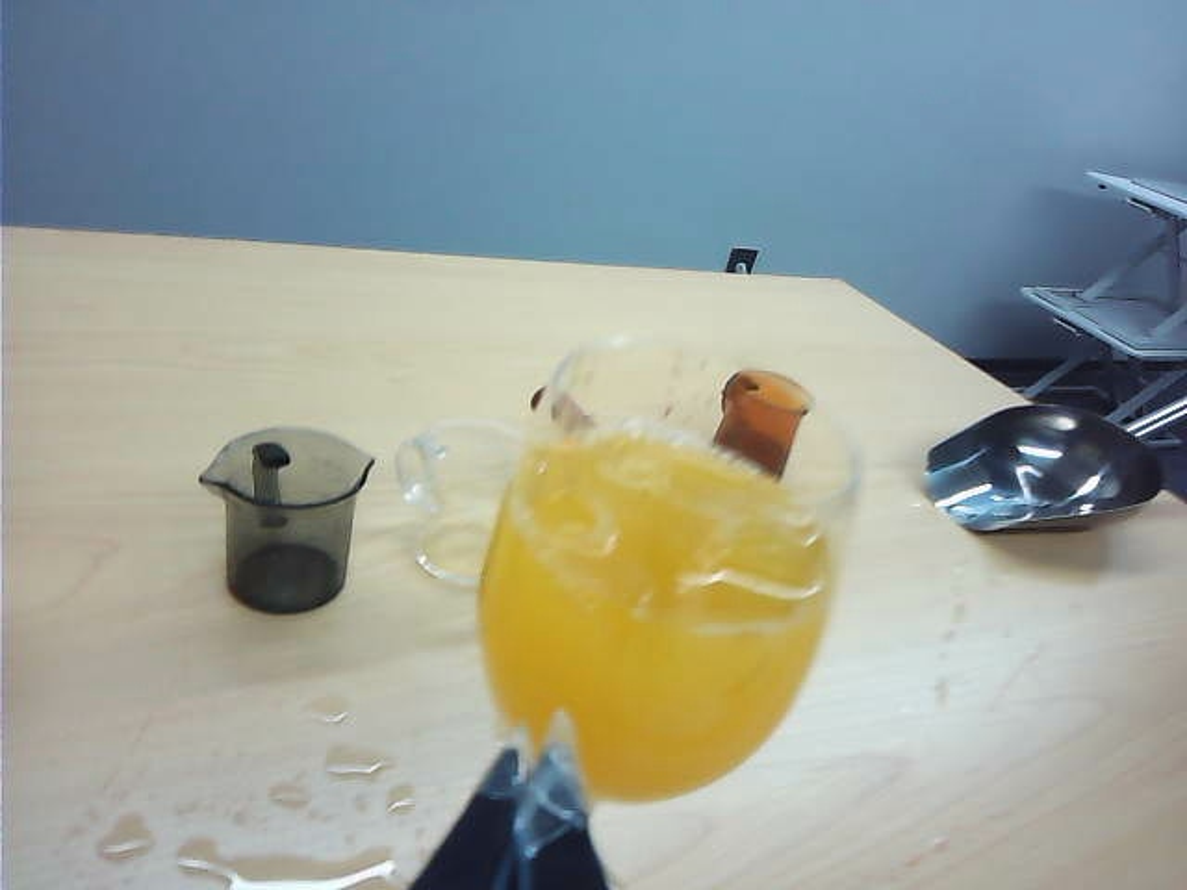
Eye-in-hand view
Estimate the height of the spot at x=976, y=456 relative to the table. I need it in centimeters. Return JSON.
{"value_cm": 2.2}
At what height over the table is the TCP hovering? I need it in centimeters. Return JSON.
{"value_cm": 19.2}
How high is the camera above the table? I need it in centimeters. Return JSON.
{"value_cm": 27.3}
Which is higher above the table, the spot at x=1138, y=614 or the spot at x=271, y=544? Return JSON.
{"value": "spot at x=271, y=544"}
